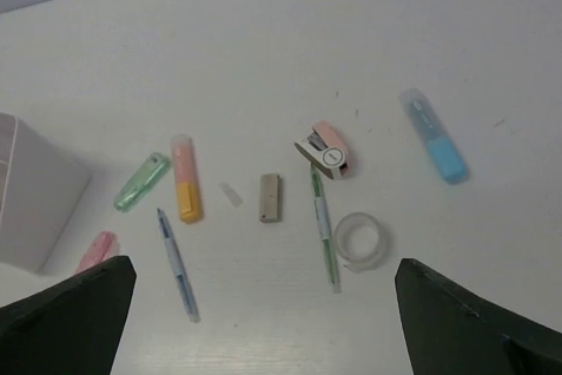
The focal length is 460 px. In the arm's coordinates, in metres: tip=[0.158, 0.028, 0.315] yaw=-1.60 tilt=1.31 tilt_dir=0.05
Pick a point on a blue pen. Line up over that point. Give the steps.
Blue pen: at (177, 264)
Where the gripper would land: (377, 366)
Gap right in the picture: about -0.208 m
Gap up in the picture: about 0.111 m
Picture right, in the arm's axes = (cos(yaw), sin(yaw)) = (cos(-1.60), sin(-1.60)) = (-0.029, -1.000)
Picture up, in the arm's axes = (-sin(yaw), cos(yaw)) = (1.000, -0.029)
Move = gap right * picture right + gap up * picture up = -0.208 * (-0.029, -1.000) + 0.111 * (1.000, -0.029) = (0.117, 0.205) m
Goal = tip + move = (0.158, 0.028) + (0.117, 0.205) = (0.275, 0.233) m
Distance to move = sqrt(0.117^2 + 0.205^2) = 0.236 m
Lined up before moving (within 0.02 m)? 0.236 >= 0.02, so no
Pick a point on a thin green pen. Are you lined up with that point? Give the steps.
Thin green pen: at (321, 206)
Where the gripper would land: (377, 366)
Gap right in the picture: about -0.046 m
Gap up in the picture: about 0.160 m
Picture right, in the arm's axes = (cos(yaw), sin(yaw)) = (cos(-1.60), sin(-1.60)) = (-0.029, -1.000)
Picture up, in the arm's axes = (-sin(yaw), cos(yaw)) = (1.000, -0.029)
Move = gap right * picture right + gap up * picture up = -0.046 * (-0.029, -1.000) + 0.160 * (1.000, -0.029) = (0.161, 0.041) m
Goal = tip + move = (0.158, 0.028) + (0.161, 0.041) = (0.319, 0.069) m
Distance to move = sqrt(0.161^2 + 0.041^2) = 0.166 m
Lined up (within 0.02 m)? 0.166 >= 0.02, so no
